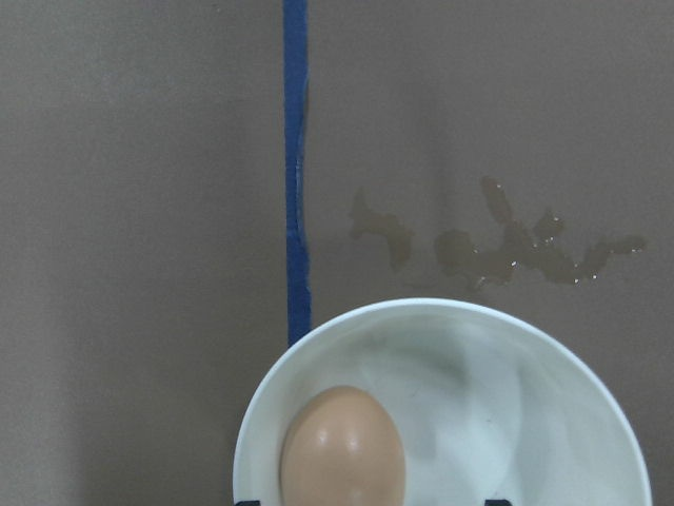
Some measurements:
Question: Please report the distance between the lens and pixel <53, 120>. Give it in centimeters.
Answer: ~22.0cm

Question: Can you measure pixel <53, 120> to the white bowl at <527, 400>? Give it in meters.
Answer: ~0.232m

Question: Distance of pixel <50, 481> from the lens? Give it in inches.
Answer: ~9.0in

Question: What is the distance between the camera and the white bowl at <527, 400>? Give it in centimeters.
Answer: ~17.9cm

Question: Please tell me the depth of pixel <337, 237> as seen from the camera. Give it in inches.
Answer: ~7.7in

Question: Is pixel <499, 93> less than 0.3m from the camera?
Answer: yes

